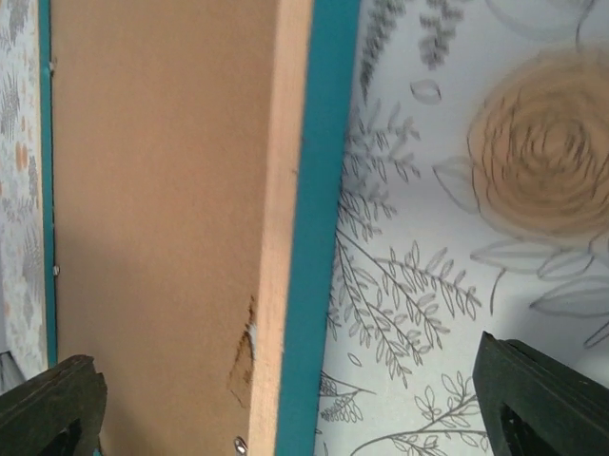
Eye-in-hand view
range to the surface at (65, 175): 34 cm.
point-to-point distance the surface at (65, 175)–the surface at (113, 130): 12 cm.
estimated depth of the surface at (27, 237): 51 cm.
depth at the surface at (175, 436): 22 cm.
